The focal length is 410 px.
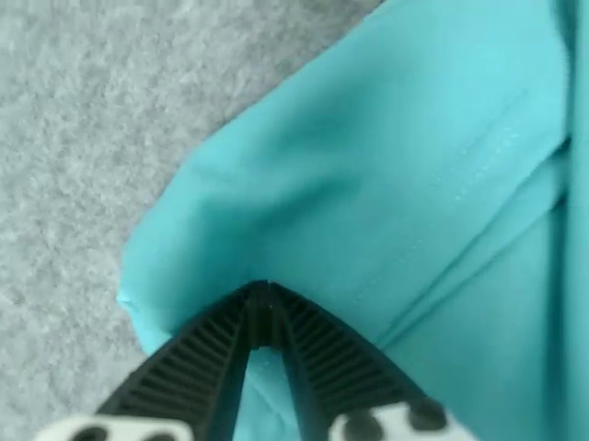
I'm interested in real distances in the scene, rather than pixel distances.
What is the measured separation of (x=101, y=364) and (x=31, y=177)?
7.5 cm

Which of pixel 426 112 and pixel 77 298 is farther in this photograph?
pixel 77 298

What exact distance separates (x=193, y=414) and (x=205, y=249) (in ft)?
0.209

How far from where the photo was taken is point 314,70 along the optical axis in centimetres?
12.5

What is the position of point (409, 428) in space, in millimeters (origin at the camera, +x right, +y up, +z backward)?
(21, -36, -73)

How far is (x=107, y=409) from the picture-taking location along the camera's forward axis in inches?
3.18

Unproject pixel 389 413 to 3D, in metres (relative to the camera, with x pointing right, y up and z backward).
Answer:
(0.018, -0.035, -0.076)

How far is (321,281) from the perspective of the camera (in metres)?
0.131

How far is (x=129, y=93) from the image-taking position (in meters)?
0.145

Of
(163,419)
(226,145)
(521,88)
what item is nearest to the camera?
(163,419)

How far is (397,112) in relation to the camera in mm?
123

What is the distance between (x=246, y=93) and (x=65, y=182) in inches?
3.04

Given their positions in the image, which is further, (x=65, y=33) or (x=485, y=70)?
(x=65, y=33)

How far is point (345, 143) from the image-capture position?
0.416 ft

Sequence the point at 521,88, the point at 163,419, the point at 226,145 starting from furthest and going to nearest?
the point at 226,145, the point at 521,88, the point at 163,419

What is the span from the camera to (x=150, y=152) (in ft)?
0.466

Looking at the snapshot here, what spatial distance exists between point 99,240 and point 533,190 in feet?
0.456

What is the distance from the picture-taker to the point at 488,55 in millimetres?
112

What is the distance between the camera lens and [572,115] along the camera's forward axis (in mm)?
105

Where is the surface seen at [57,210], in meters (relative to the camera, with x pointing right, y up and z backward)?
(-0.087, 0.004, -0.155)

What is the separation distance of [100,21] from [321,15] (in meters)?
0.083

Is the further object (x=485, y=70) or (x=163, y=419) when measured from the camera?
(x=485, y=70)

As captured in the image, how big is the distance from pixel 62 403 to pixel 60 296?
0.039 meters
